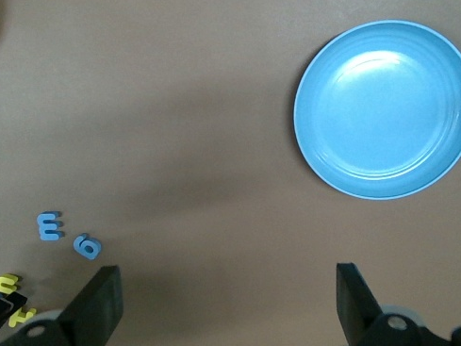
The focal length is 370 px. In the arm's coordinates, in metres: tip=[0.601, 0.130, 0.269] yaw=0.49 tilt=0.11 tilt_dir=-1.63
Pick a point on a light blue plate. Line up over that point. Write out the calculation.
Light blue plate: pixel (386, 106)
Going straight down, the gripper lands at: (255, 138)
Offset right in the image ≈ 0.150 m
Offset up in the image ≈ 0.038 m
Image right, in the arm's axes = (cos(yaw), sin(yaw)) = (cos(0.49), sin(0.49)) = (0.882, 0.471)
Image up, in the arm's axes = (-sin(yaw), cos(yaw)) = (-0.471, 0.882)
Move = offset right × image right + offset up × image up = 0.150 × (0.882, 0.471) + 0.038 × (-0.471, 0.882) = (0.114, 0.104) m
Goal = tip + move = (0.601, 0.130) + (0.114, 0.104) = (0.715, 0.234) m
Length of the move = √(0.114² + 0.104²) = 0.154 m
Lined up to begin with (within 0.02 m)? 0.154 ≥ 0.02, so no
